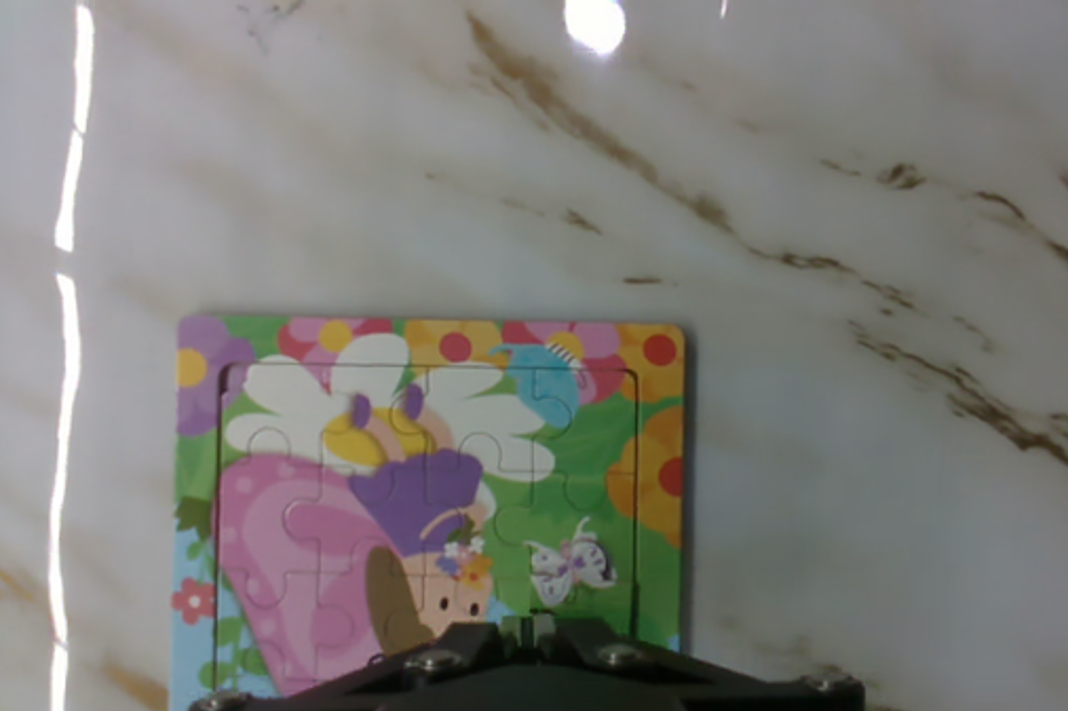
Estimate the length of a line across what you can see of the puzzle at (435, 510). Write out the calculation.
Physical span ≈ 14.7 cm
Endpoints: (177, 506), (680, 515)
Span in the image = sqrt((680 - 177)^2 + (515 - 506)^2) = 503 px
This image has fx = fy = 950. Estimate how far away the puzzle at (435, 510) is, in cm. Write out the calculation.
Distance from the camera = focal length * physical span / span in the image = 950 * 14.7 / 503 = 27.8 cm
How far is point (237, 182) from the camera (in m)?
0.284
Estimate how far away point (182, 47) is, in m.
0.285
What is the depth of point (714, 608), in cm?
27.3
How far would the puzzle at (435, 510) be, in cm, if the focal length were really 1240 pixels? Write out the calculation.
Distance from the camera = focal length * physical span / span in the image = 1240 * 14.7 / 503 = 36.2 cm
